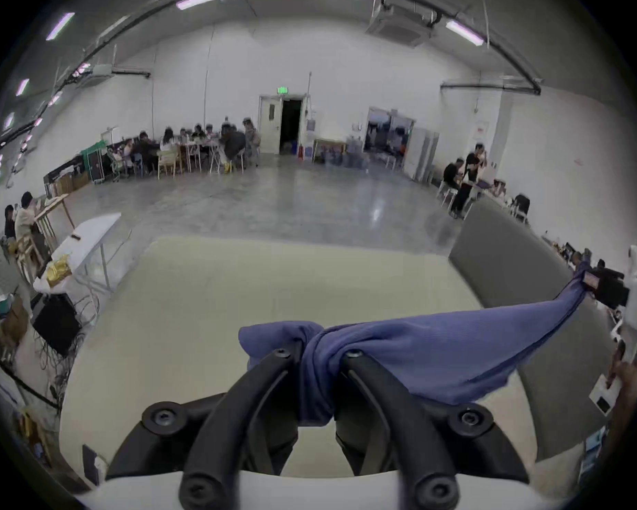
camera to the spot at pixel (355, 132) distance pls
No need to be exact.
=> Approximately 18 ft.
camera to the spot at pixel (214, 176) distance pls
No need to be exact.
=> Approximately 12 ft.
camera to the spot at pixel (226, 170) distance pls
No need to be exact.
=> Approximately 13 ft.
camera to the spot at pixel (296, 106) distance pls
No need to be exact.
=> Approximately 17 ft.
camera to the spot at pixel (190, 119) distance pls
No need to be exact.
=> Approximately 16 ft.
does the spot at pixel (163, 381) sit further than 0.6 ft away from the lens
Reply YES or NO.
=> YES.
